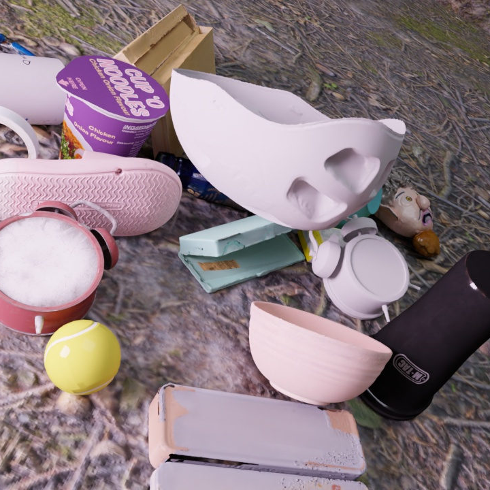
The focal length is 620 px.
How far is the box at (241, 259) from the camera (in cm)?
78.9
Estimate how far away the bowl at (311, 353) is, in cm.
64.8
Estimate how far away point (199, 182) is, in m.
0.808
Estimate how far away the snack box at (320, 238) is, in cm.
88.9
